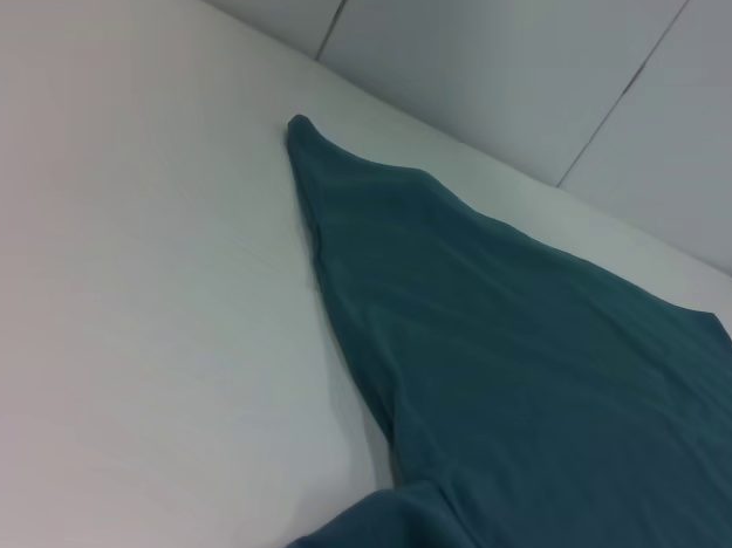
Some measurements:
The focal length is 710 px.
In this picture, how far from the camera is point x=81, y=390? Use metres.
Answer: approx. 0.241 m
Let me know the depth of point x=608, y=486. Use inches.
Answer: approx. 14.6 in
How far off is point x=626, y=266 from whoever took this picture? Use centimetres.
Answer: approx. 85.1 cm
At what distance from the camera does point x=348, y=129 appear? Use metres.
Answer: approx. 0.724 m
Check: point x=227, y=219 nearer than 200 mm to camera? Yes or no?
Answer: no
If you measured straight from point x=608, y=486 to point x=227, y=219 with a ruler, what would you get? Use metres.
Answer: approx. 0.250 m
